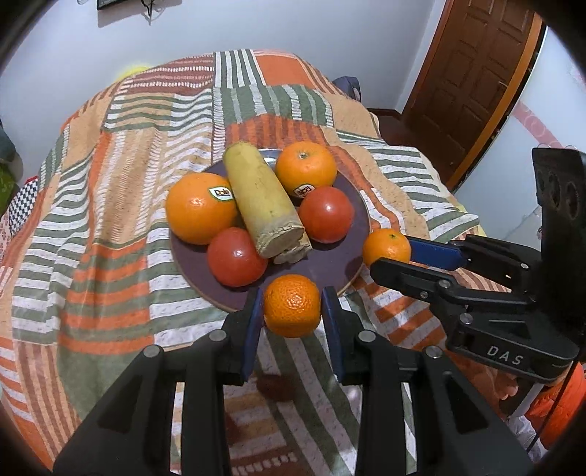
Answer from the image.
**Give a pixel on a plate, and its distance along the optical axis in cm.**
x=354, y=229, 21 centimeters

**Between the point at x=194, y=302 and the small mandarin located at x=292, y=305, how far is it? [cm] No need to be exact.**
10 centimeters.

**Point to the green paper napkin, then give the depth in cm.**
Not visible.

**From this vantage point, how far off is the bedspread located at x=109, y=275? [cm] No need to be exact.**
16 centimeters.

**How far does the camera sit from the point at x=337, y=72? [cm] No need to be exact.**
124 centimeters.

